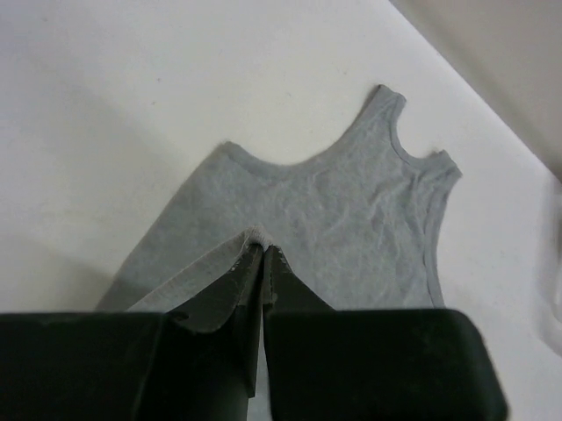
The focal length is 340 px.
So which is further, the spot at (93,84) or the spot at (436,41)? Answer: The spot at (436,41).
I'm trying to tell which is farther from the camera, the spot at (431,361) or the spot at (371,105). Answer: The spot at (371,105).
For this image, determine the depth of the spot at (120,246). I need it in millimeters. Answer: 286 millimetres.
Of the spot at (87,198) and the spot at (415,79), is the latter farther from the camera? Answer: Yes.
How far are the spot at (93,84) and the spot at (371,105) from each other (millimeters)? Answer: 325 millimetres.
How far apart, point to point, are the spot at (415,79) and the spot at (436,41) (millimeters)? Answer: 93 millimetres.
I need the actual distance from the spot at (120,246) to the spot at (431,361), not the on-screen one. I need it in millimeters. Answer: 294 millimetres.
